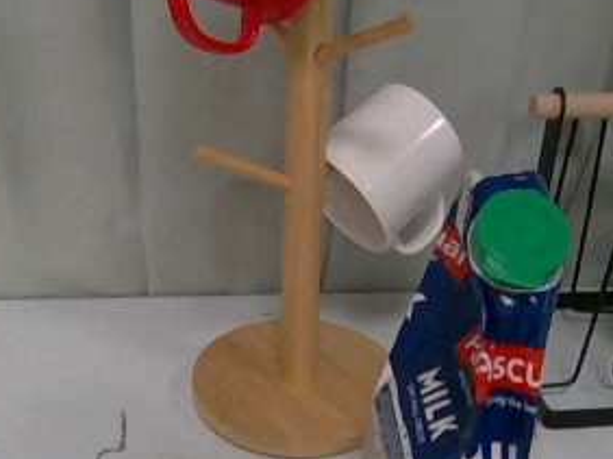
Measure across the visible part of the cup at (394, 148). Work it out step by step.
True size ≈ 8.8 cm
Edges: (366, 247), (412, 90)
Size in the image = sqrt((412 - 366)^2 + (247 - 90)^2) = 164 px
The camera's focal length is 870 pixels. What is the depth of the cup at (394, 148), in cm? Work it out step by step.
Depth = focal length * true size / size in the image = 870 * 8.8 / 164 = 46.7 cm
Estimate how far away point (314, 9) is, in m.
0.394
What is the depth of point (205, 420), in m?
0.495
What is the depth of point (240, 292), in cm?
62.2
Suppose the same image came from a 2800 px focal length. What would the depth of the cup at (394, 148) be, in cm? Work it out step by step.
Depth = focal length * true size / size in the image = 2800 * 8.8 / 164 = 150.2 cm
